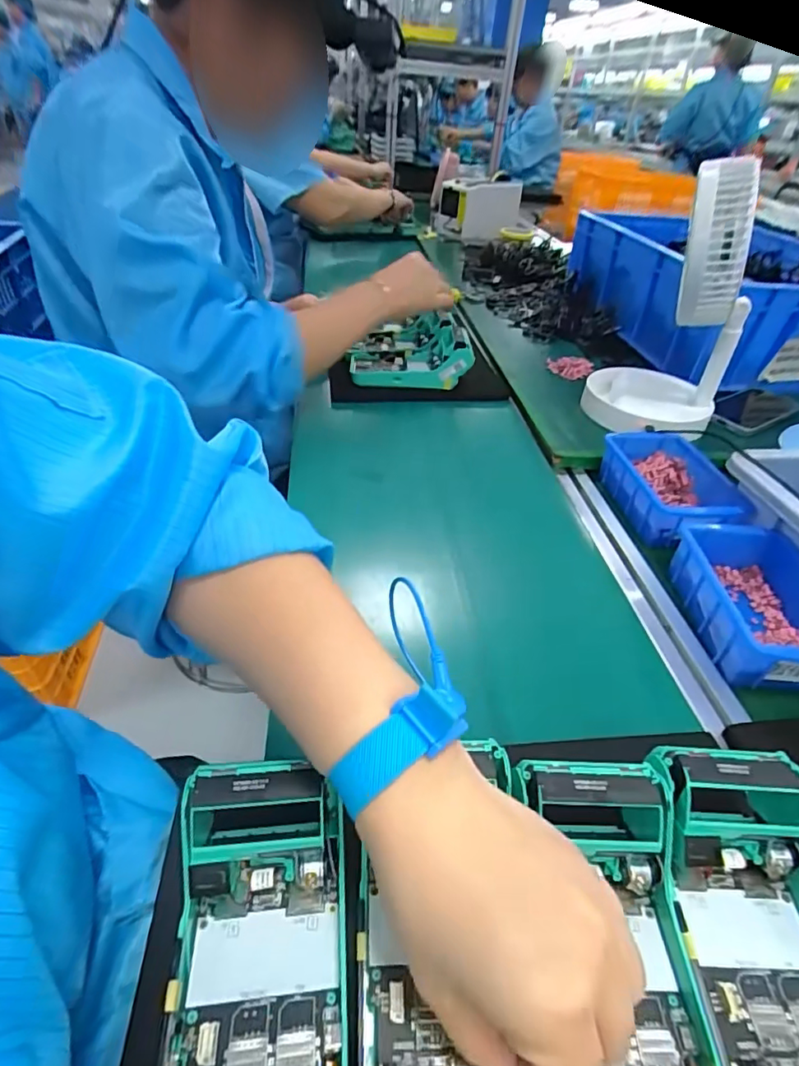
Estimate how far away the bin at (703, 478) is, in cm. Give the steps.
Endpoints: (606, 435), (750, 520)
Physical size ≈ 17.7 cm
Size in the image = √((750 - 606)² + (520 - 435)²) = 167 px
Focal length ≈ 520 px
Distance = focal length × physical size / size in the image = 520 × 17.7 / 167 = 55.1 cm
